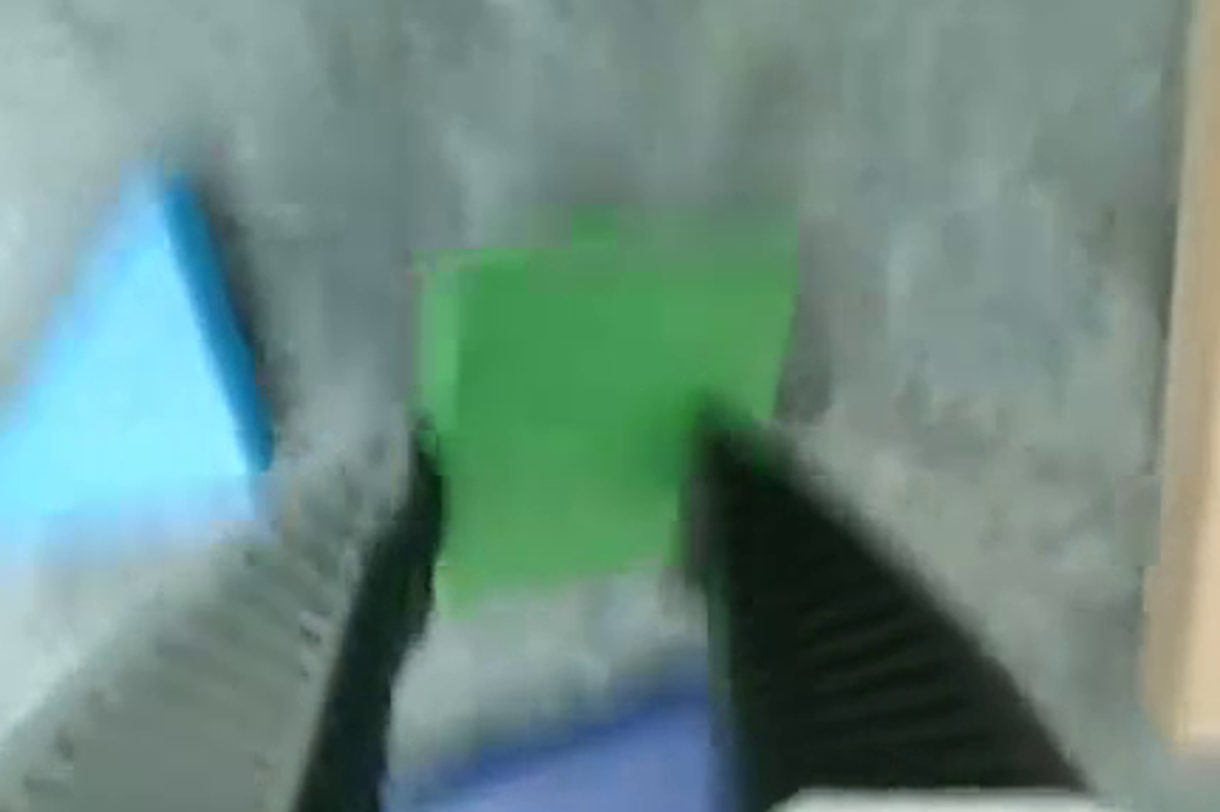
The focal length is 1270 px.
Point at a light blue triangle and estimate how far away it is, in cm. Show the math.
Pixel: (123, 411)
Edge pixels: (40, 334), (268, 466)
Apparent span = √((268 − 40)² + (466 − 334)²) = 263 px
True span ≈ 2.5 cm
Depth = focal length × true span ÷ apparent span = 1270 × 2.5 ÷ 263 = 12.1 cm
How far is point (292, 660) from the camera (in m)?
0.092
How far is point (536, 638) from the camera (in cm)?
14.0
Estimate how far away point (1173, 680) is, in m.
0.138
